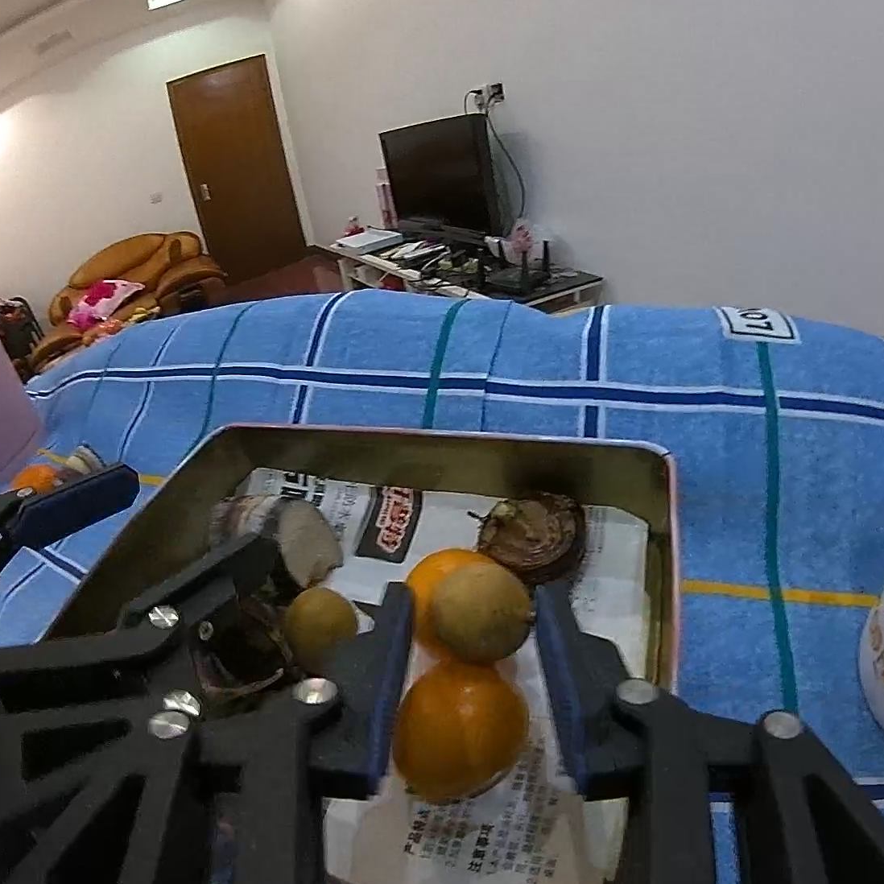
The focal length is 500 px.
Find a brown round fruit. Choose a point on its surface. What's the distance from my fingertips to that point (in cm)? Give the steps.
Where the fingertips would meet: at (474, 606), depth ≈ 12.9 cm
Brown round fruit: at (481, 614), depth ≈ 10.8 cm
Ahead = object depth − fingertip depth = 10.8 − 12.9 = -2.1 cm
Right of the fingertips ≈ 0.1 cm
Down from the fingertips ≈ -0.4 cm
Straight-line distance = √(ahead² + right² + down²) = √((-2.1)² + 0.1² + (-0.4)²) = 2.1 cm
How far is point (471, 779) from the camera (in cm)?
10.5
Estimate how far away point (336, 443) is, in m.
0.206
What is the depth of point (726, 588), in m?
0.167
